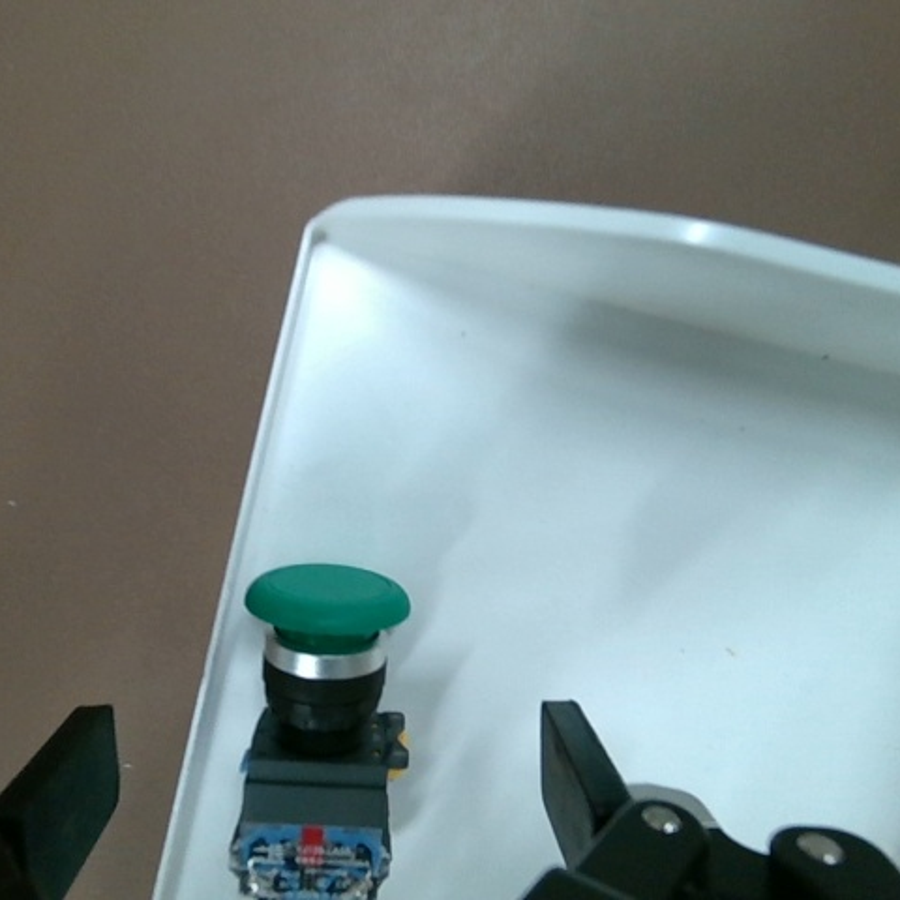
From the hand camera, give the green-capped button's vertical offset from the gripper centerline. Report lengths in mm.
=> up 25 millimeters
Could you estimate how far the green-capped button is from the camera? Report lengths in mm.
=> 161 millimeters
